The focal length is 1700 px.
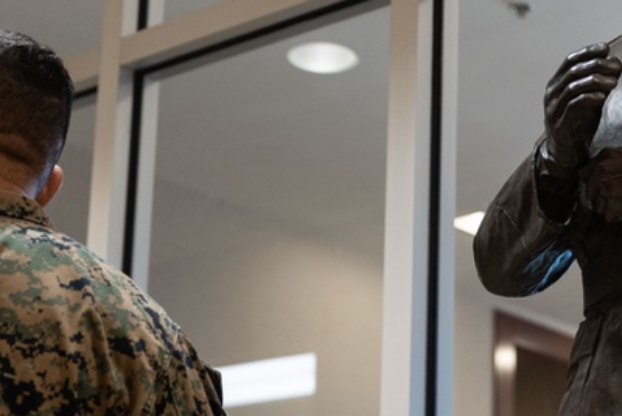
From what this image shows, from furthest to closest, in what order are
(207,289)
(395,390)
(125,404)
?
(207,289), (395,390), (125,404)

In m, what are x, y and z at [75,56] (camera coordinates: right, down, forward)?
(-0.69, -0.44, 4.95)

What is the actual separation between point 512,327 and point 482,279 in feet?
4.83

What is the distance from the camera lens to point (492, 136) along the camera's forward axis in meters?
4.09

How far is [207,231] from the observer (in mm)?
4727

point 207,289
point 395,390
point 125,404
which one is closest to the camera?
point 125,404

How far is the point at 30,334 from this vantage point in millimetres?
1532

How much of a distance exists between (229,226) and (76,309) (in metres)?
3.13

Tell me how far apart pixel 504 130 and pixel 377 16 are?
1.89ft

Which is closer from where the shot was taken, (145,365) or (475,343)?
(145,365)

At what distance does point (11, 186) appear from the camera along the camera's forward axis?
5.47 feet

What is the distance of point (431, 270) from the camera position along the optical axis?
4.02 metres

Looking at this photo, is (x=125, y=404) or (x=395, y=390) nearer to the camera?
(x=125, y=404)

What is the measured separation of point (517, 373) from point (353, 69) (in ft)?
3.10

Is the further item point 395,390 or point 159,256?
point 159,256

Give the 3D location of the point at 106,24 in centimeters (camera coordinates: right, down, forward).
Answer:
(-59, -53, 488)

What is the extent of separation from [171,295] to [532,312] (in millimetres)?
1145

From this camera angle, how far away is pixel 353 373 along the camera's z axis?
4.30 meters

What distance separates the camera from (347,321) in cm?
431

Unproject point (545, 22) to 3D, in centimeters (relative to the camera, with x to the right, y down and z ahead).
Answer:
(55, -44, 412)

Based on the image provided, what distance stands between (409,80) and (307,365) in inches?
33.3

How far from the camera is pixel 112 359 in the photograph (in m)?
1.57

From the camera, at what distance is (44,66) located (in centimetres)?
169
